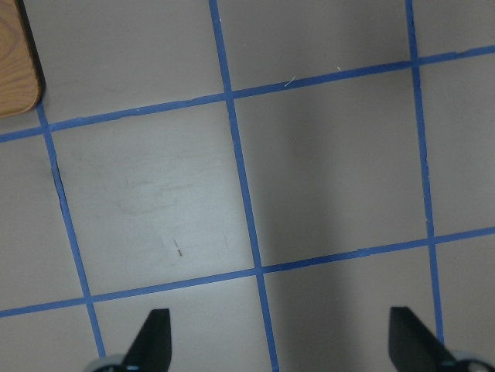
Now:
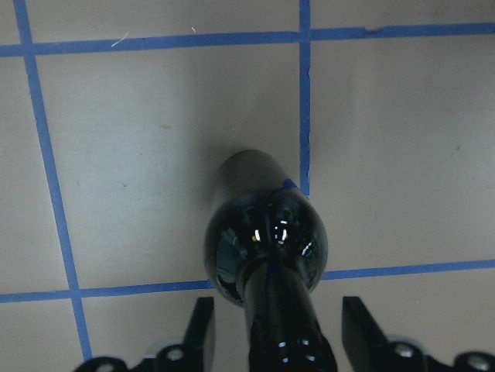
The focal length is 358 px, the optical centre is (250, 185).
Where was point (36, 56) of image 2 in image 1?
[234, 100]
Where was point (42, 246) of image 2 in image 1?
[235, 236]
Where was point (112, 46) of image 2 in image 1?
[285, 86]
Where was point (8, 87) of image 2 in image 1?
[215, 123]
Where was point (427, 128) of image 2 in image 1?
out of view
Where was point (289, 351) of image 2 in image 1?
moved
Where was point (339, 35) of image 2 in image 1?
[439, 59]
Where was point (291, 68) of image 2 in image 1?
[407, 85]
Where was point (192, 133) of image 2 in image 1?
[340, 139]
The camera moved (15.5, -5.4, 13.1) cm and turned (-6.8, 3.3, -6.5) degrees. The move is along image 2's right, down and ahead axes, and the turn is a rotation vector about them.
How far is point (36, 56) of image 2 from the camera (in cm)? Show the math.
In image 1: (234, 100)
Lens distortion: small
Corrected for the turn = (234, 100) rotated by (6.8, -3.3, 6.5) degrees = (225, 51)
Disparity in x = 225 − 36 = 189 px
Pixels from centre = 225 − 250 = -25 px
Depth = (focal length × move right − pixels from centre × move ahead) ÷ disparity = (358 × 15.5 − (-25) × 13.1) ÷ 189 = (5549 − (-327.5)) ÷ 189 = 5876.5 ÷ 189 = 31.1 cm
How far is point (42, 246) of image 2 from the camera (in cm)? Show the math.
In image 1: (235, 236)
Lens distortion: small
Corrected for the turn = (235, 236) rotated by (6.8, -3.3, 6.5) degrees = (211, 190)
Disparity in x = 211 − 42 = 169 px
Pixels from centre = 211 − 250 = -39 px
Depth = (focal length × move right − pixels from centre × move ahead) ÷ disparity = (358 × 15.5 − (-39) × 13.1) ÷ 169 = (5549 − (-510.9)) ÷ 169 = 6059.9 ÷ 169 = 35.9 cm
